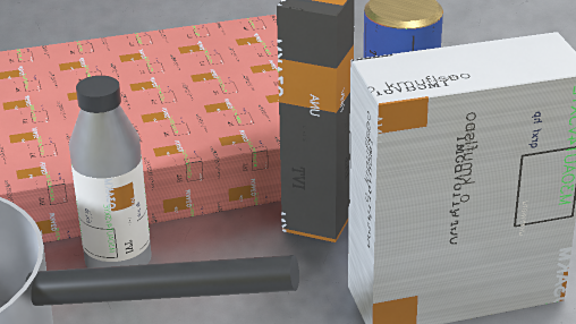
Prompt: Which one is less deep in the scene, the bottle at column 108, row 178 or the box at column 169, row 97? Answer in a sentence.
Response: That's the bottle.

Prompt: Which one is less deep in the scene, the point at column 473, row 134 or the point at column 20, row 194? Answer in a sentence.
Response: That's the point at column 473, row 134.

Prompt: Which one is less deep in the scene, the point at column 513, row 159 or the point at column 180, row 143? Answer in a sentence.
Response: That's the point at column 513, row 159.

